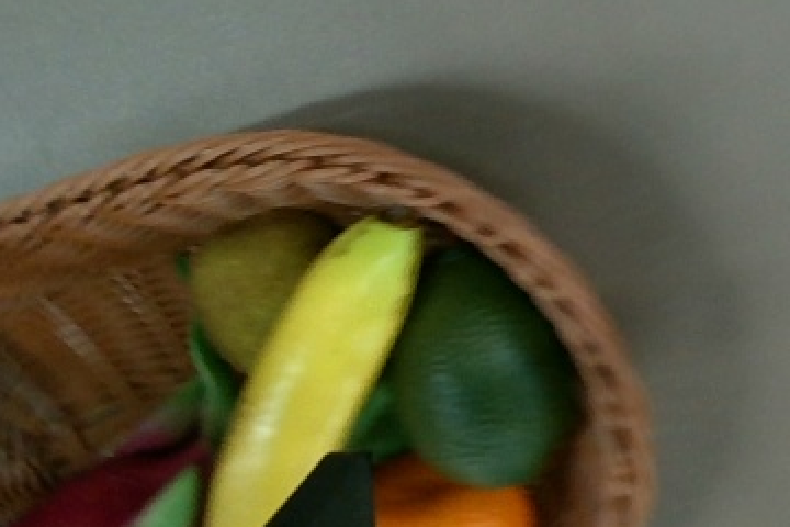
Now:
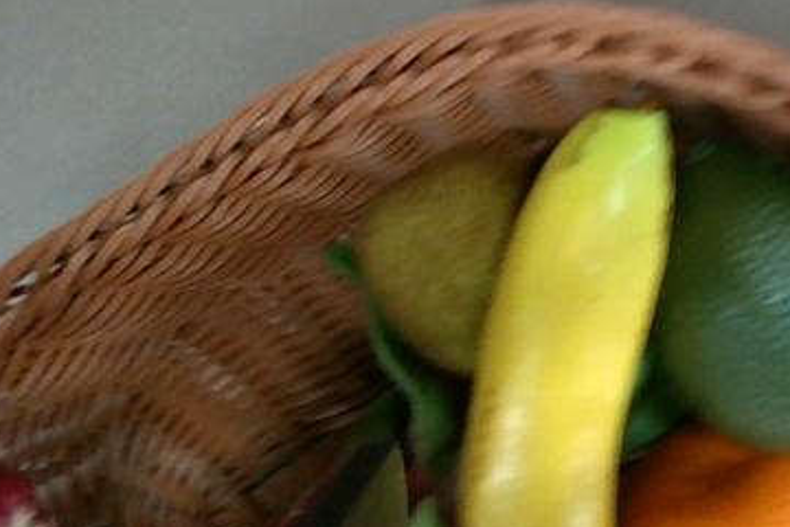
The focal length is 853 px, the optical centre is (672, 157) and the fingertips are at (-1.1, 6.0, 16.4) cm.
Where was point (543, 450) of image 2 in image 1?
[277, 450]
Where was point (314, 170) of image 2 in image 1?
[169, 208]
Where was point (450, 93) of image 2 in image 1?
[276, 181]
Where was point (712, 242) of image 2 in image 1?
[438, 325]
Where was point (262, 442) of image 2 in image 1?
[100, 392]
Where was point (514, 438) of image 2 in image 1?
[257, 437]
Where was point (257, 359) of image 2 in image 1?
[108, 327]
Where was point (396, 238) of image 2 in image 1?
[215, 272]
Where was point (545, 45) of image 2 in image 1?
[342, 167]
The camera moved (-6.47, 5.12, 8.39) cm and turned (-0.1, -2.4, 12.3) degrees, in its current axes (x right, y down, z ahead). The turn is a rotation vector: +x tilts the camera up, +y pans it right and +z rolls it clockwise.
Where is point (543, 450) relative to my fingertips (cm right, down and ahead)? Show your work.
In image 1: (277, 450)
Lens distortion: small
With the camera's turn undone = (277, 450) rotated by (0.1, 2.4, -12.3) degrees = (389, 516)
Parallax in x = 389 - 543 = -154 px
Pixels from centre = 389 - 672 = -283 px
Depth = (focal length * move right - pixels from centre * move ahead) / parallax = (853 * (-6.47) - (-283) * 8.39) / (-154) = (-5518.91 - (-2374.37)) / (-154) = -3144.54 / (-154) = 20.4 cm
Right of the camera = (x - centre x) * depth / focal length = (543 - 672) * 20.4 / 853 = -3.1 cm
Down from the camera = (y - centre y) * depth / focal length = (450 - 157) * 20.4 / 853 = 7.0 cm
Offset = (right, down, depth) - fingertips = (-3.1, 7.0, 20.4) - (-1.1, 6.0, 16.4) = (-2.0, 1.0, 4.0) cm
Between the fingers? no
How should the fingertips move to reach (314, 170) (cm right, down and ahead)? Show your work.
In image 1: (169, 208)
Lens distortion: small
With the camera's turn undone = (169, 208) rotated by (0.1, 2.4, -12.3) degrees = (237, 305)
Parallax in y = 305 - 170 = 135 px
Pixels from centre = 305 - 157 = 148 px
Depth = (focal length * move down - pixels from centre * move ahead) / parallax = (853 * 5.12 - 148 * 8.39) / 135 = (4367.36 - 1241.72) / 135 = 3125.64 / 135 = 23.2 cm
Right of the camera = (x - centre x) * depth / focal length = (314 - 672) * 23.2 / 853 = -9.7 cm
Down from the camera = (y - centre y) * depth / focal length = (170 - 157) * 23.2 / 853 = 0.4 cm
Offset = (right, down, depth) - fingertips = (-9.7, 0.4, 23.2) - (-1.1, 6.0, 16.4) = (-8.6, -5.6, 6.8) cm
Between the fingers? no
